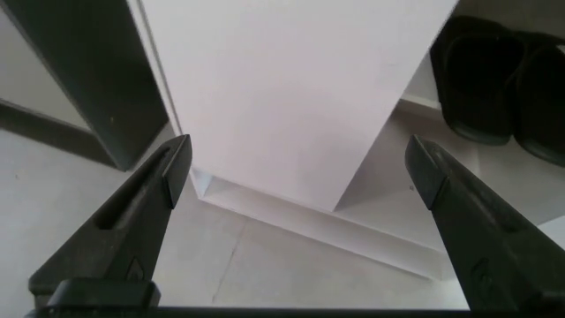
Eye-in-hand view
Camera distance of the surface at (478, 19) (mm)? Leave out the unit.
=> 356
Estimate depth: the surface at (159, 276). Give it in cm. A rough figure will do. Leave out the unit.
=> 54
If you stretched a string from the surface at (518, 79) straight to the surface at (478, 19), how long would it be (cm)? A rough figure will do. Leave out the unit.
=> 9
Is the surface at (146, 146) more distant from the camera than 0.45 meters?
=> yes
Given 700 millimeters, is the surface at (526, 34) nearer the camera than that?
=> yes
